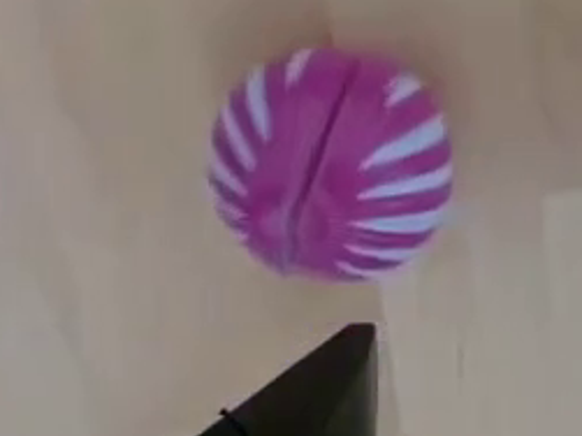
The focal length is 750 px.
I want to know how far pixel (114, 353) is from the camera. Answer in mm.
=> Somewhere near 253 mm.
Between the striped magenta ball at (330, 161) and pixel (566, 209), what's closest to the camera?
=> It looks like the striped magenta ball at (330, 161) is nearer.
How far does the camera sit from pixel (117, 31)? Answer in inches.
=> The depth is 7.9 in.
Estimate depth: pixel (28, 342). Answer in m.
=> That's 0.260 m.
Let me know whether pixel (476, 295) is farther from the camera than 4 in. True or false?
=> true
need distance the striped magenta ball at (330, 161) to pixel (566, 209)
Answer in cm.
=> Best guess: 7.3 cm.
